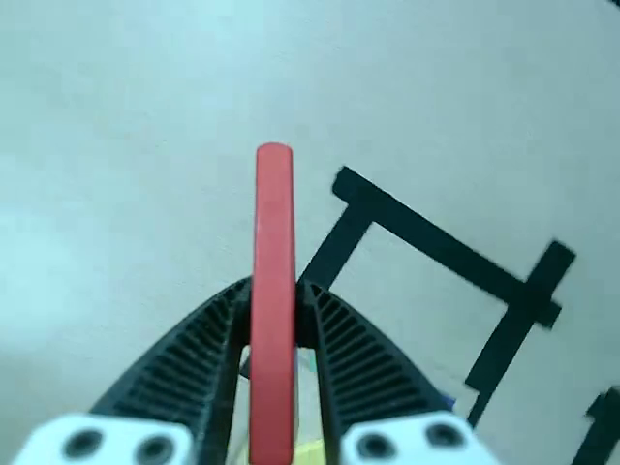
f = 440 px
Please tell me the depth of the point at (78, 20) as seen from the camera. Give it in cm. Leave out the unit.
27

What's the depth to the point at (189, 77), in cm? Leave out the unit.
27

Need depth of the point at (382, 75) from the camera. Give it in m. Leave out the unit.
0.28

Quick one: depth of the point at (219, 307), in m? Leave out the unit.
0.11

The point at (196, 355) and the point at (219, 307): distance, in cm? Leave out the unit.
2

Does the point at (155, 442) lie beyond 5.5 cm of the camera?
yes

